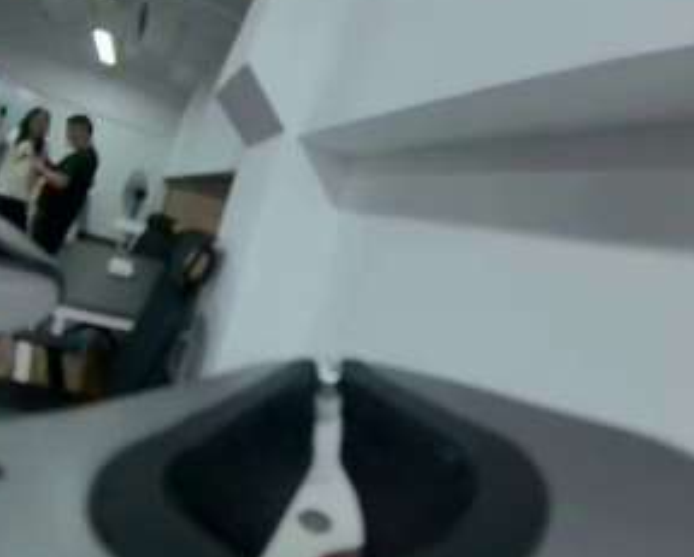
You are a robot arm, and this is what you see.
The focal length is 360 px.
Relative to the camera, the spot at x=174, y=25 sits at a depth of 324.9 centimeters.
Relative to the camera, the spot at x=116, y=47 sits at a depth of 418.2 centimeters.
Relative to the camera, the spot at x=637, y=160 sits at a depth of 36.6 centimeters.
